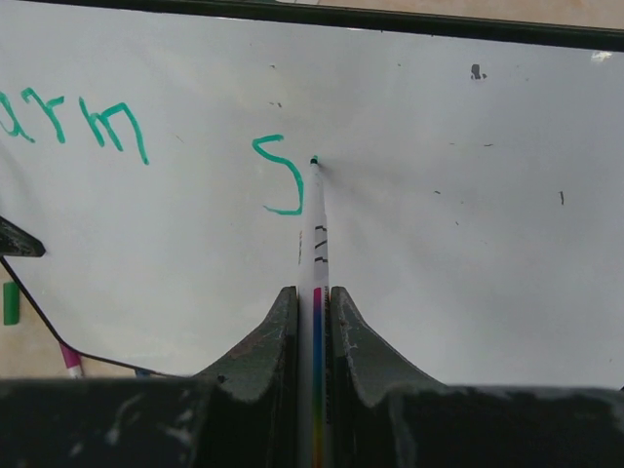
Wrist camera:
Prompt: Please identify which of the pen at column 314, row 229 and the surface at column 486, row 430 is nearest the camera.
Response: the surface at column 486, row 430

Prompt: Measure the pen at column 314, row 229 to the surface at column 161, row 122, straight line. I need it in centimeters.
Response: about 9.0cm

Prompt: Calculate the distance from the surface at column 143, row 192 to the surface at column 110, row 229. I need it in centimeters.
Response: about 4.7cm

